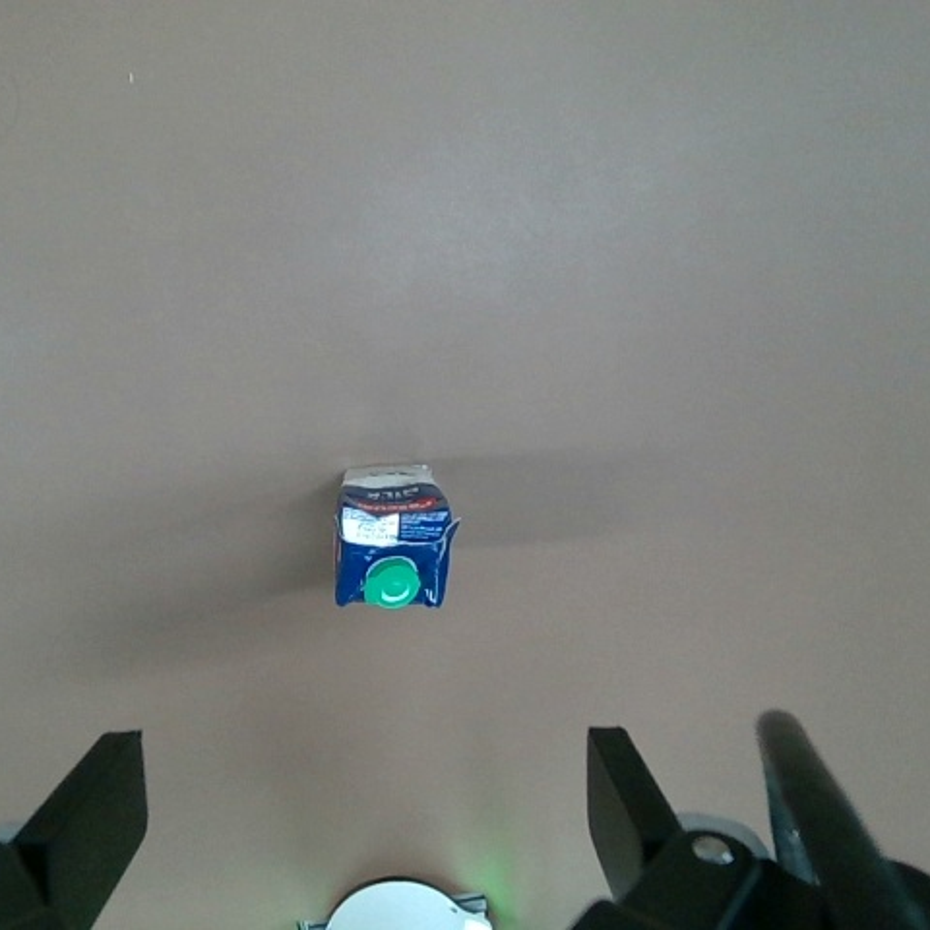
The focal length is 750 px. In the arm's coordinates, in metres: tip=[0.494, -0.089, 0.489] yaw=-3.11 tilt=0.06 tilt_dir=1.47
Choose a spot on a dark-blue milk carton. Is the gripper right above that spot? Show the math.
Dark-blue milk carton: pixel (396, 522)
Going straight down, the gripper lands at: (401, 438)
Gap right in the image ≈ -0.001 m
Gap up in the image ≈ -0.024 m
Image right, in the arm's axes = (cos(yaw), sin(yaw)) = (cos(-3.11), sin(-3.11)) = (-1.000, -0.032)
Image up, in the arm's axes = (-sin(yaw), cos(yaw)) = (0.032, -1.000)
Move = gap right × image right + gap up × image up = -0.001 × (-1.000, -0.032) + (-0.024) × (0.032, -1.000) = (0.000, 0.024) m
New position = tip + move = (0.494, -0.089) + (0.000, 0.024) = (0.494, -0.065) m
Length of the move = √(0.000² + 0.024²) = 0.024 m
Lined up (within 0.02 m)? 0.024 ≥ 0.02, so no
